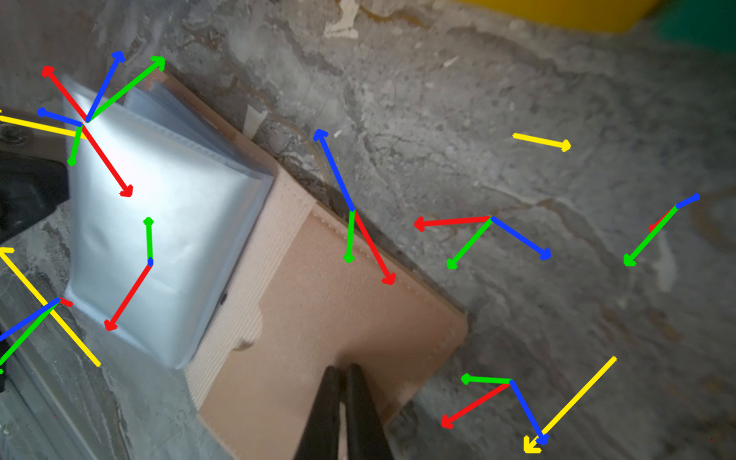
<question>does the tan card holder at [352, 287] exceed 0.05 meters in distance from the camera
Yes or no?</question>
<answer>yes</answer>
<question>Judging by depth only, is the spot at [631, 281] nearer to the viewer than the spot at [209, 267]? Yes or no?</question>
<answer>yes</answer>
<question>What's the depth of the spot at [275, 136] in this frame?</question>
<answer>0.102 meters</answer>
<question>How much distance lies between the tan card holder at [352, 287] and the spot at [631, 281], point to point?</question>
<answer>0.071 meters</answer>
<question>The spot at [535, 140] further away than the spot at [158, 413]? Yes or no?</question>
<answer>no</answer>
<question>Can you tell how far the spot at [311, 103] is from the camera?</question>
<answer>0.096 meters</answer>
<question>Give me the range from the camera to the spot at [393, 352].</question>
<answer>0.091 meters</answer>
